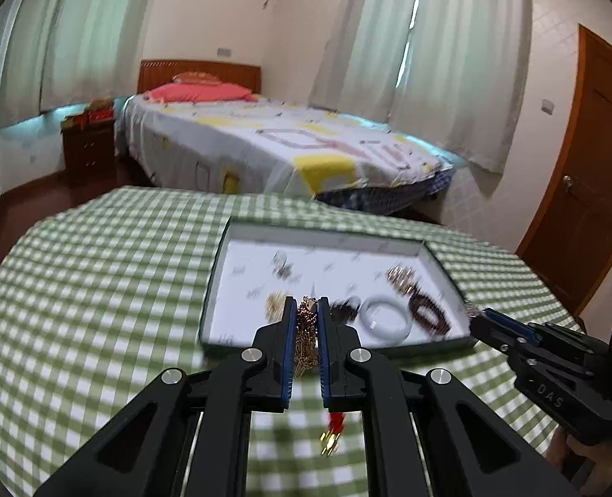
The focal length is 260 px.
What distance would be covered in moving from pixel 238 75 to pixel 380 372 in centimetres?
296.5

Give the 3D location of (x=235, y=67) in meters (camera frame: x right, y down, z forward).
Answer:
(-0.754, -1.907, 2.161)

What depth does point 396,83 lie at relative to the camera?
1.55 meters

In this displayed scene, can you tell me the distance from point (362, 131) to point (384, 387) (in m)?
1.58

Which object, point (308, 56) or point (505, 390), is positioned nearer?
point (505, 390)

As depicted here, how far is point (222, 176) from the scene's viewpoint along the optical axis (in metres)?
0.73

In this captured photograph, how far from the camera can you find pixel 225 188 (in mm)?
732

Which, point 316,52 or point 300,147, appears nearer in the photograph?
point 300,147

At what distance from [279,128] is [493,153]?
4.442 feet

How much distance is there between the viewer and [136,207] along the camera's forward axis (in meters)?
0.40

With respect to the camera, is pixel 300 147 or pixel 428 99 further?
pixel 428 99

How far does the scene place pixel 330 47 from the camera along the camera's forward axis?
1.71 m

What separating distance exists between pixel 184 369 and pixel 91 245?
0.26 metres

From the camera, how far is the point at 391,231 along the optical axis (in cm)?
49.0

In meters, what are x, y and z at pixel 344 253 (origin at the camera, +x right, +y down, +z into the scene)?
(0.061, 0.008, 0.410)

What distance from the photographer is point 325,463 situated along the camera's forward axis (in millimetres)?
156

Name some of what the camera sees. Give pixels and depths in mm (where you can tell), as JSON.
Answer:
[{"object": "gold chain", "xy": [305, 340]}, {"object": "checked tablecloth", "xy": [97, 285], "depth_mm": 247}, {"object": "green tray", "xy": [405, 350], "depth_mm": 242}, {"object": "red tassel charm", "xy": [334, 426], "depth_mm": 181}]

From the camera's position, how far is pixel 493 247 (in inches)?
22.98
